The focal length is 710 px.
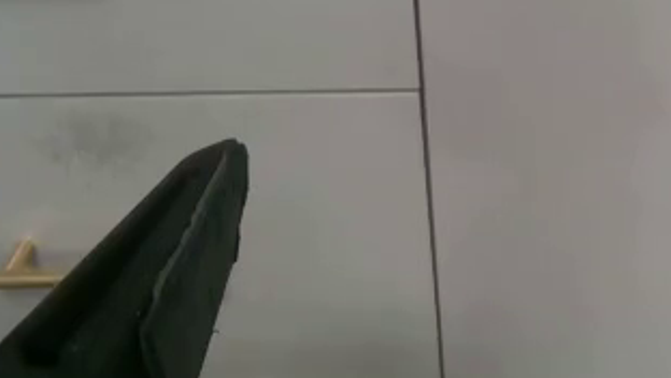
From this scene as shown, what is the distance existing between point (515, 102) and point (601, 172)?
72mm

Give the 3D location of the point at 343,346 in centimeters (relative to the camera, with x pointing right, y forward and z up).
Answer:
(0.8, 52.1, -11.5)

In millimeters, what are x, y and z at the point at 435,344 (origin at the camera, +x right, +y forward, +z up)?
(75, 508, -114)

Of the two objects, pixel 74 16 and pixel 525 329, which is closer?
pixel 74 16

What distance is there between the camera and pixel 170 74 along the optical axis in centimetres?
35.1

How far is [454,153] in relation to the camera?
0.366 meters

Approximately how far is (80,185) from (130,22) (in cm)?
12.2

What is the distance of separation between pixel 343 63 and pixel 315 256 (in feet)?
0.495

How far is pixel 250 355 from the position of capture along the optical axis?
1.768 feet

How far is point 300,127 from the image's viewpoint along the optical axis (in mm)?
366

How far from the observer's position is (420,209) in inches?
15.80

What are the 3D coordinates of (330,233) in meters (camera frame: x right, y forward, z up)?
(-0.001, 0.425, -0.026)

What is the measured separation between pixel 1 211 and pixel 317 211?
0.597 feet

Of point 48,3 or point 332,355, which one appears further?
point 332,355

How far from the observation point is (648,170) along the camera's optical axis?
0.358 metres

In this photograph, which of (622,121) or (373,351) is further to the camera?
(373,351)

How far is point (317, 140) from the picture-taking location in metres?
0.371

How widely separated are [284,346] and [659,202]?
28.7 centimetres

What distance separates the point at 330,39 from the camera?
1.060ft

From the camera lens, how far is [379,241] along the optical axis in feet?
1.400

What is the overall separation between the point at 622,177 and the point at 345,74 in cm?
16.2
